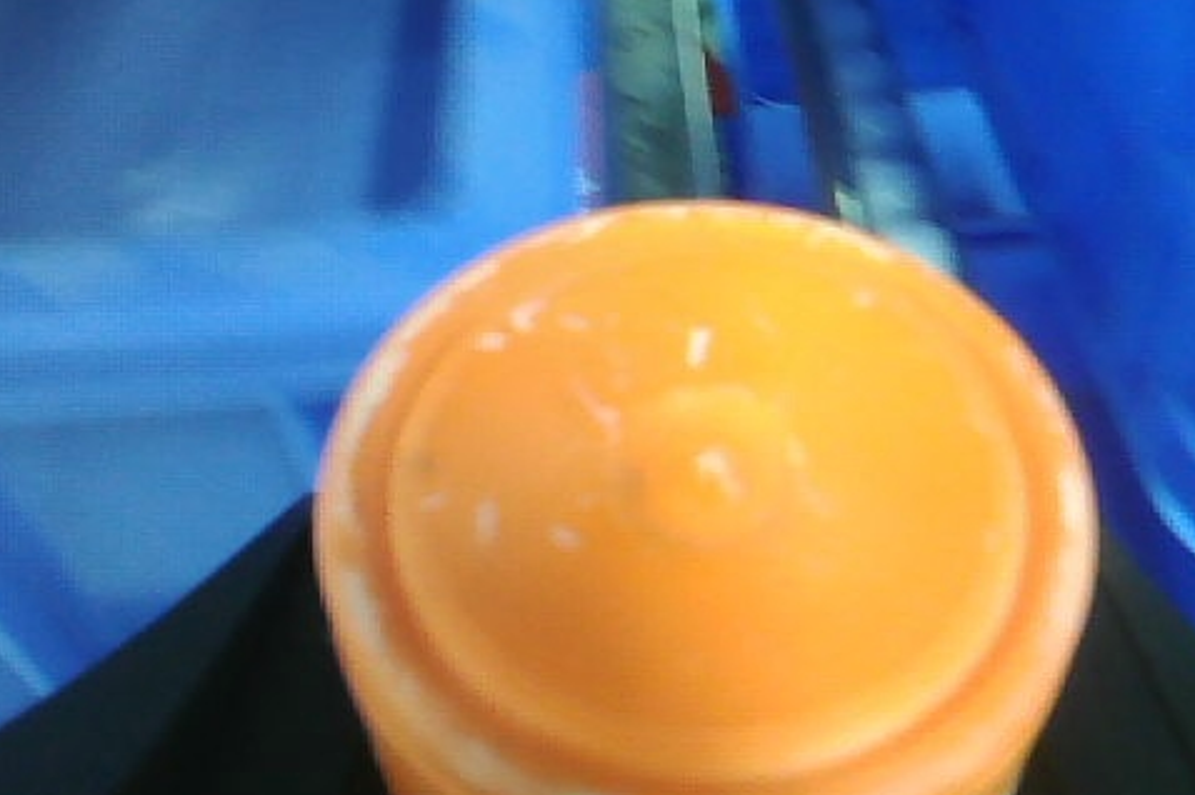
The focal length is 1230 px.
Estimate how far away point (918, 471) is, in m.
0.079
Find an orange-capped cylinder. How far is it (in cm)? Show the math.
Position in the image: (703, 476)
Endpoints: (316, 537), (1096, 537)
Size in the image = 1096 − 316 = 780 px
Actual size ≈ 4.9 cm
Distance = focal length × actual size ÷ size in the image = 1230 × 4.9 ÷ 780 = 7.7 cm
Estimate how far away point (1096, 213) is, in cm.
35.2
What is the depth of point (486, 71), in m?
0.182
